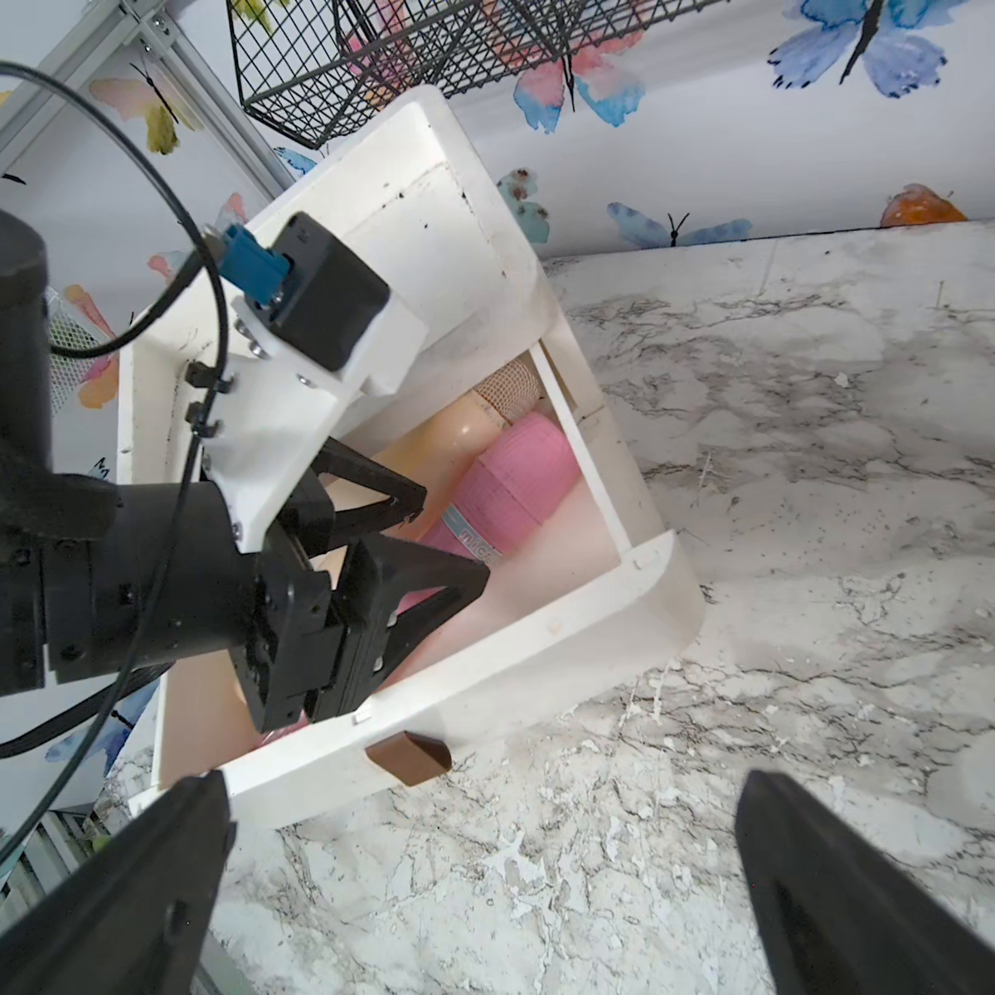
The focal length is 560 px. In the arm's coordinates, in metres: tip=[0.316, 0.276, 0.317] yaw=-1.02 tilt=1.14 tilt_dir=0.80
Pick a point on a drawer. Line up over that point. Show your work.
Drawer: pixel (565, 627)
Where the gripper would land: (722, 890)
Offset right in the image ~ -0.008 m
Offset up in the image ~ 0.066 m
Image right, in the arm's axes = (cos(yaw), sin(yaw)) = (cos(-1.02), sin(-1.02)) = (0.523, -0.852)
Image up, in the arm's axes = (-sin(yaw), cos(yaw)) = (0.852, 0.523)
Move = offset right * image right + offset up * image up = -0.008 * (0.523, -0.852) + 0.066 * (0.852, 0.523) = (0.052, 0.041) m
Goal = tip + move = (0.316, 0.276) + (0.052, 0.041) = (0.368, 0.317) m
Distance to move = sqrt(0.052**2 + 0.041**2) = 0.066 m
Lined up before moving (within 0.02 m)? 0.066 >= 0.02, so no
